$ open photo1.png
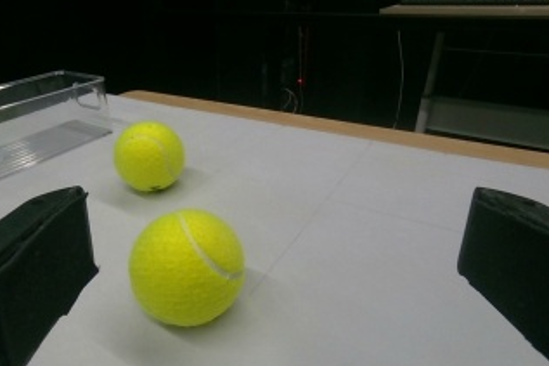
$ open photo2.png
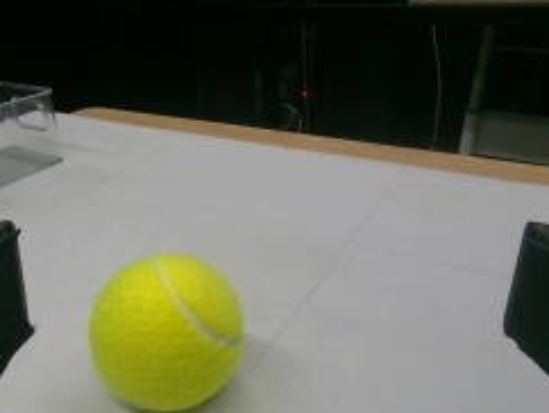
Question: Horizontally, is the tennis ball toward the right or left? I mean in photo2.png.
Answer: left

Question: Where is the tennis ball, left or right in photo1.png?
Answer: left

